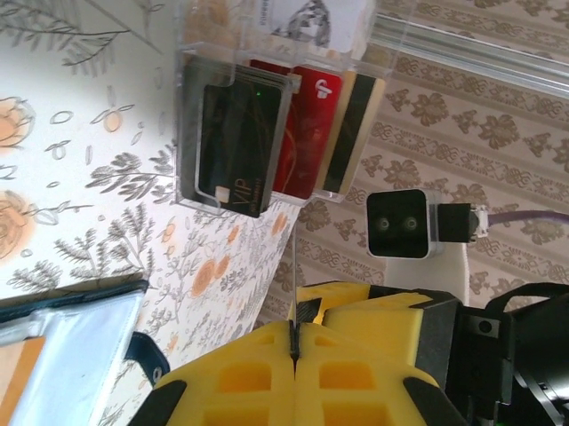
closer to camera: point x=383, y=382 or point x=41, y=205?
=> point x=383, y=382
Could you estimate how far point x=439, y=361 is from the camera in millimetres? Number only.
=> 149
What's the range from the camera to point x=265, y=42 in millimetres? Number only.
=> 188
